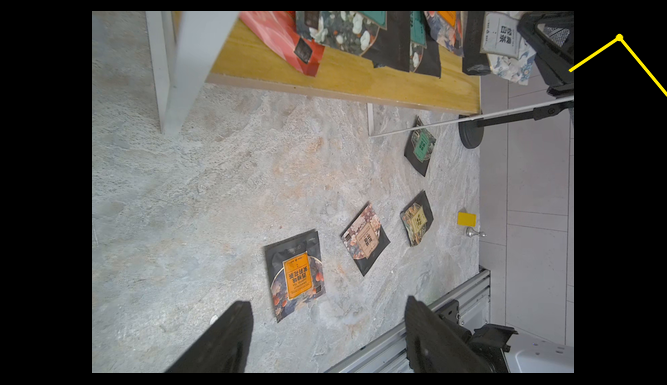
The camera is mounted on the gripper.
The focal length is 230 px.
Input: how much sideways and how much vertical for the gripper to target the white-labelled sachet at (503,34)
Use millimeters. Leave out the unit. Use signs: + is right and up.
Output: 189, 110
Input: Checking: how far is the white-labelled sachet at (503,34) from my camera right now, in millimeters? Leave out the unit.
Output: 246
